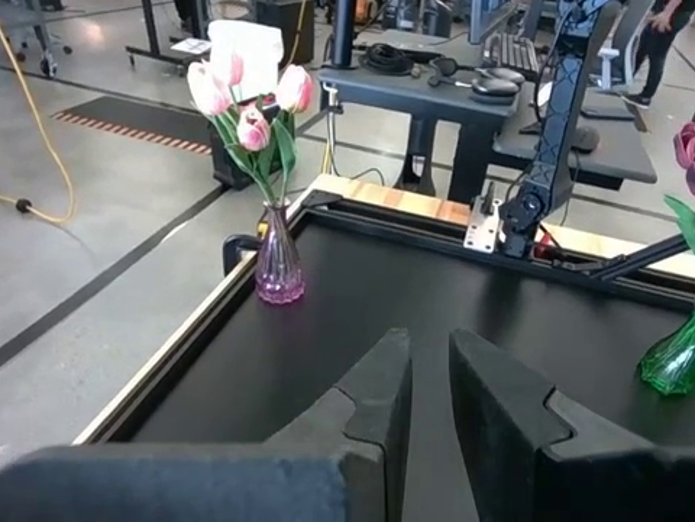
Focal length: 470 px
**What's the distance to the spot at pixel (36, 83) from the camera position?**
372.6cm.

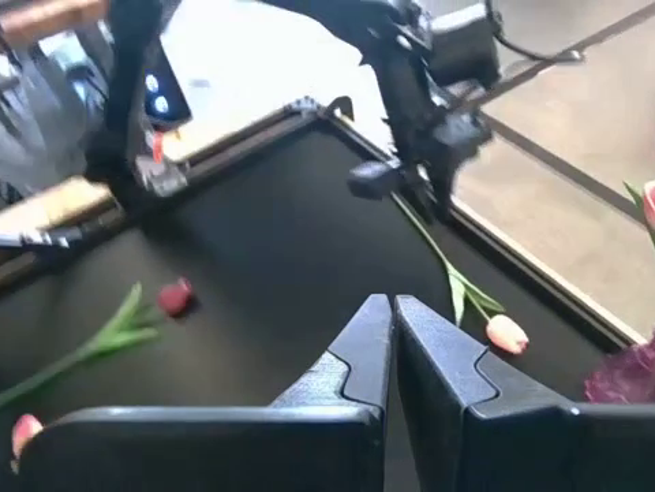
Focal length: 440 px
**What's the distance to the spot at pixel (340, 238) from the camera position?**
67.5cm.

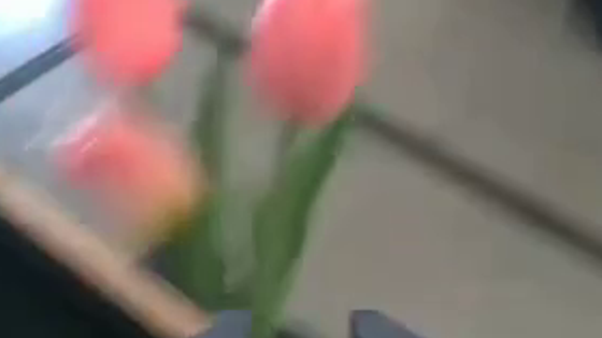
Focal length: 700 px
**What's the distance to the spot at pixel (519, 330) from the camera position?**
147.6cm.

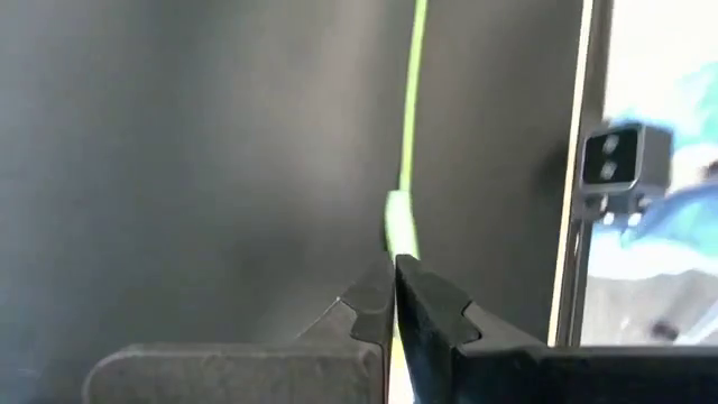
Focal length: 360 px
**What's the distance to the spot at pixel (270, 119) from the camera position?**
22.9cm.

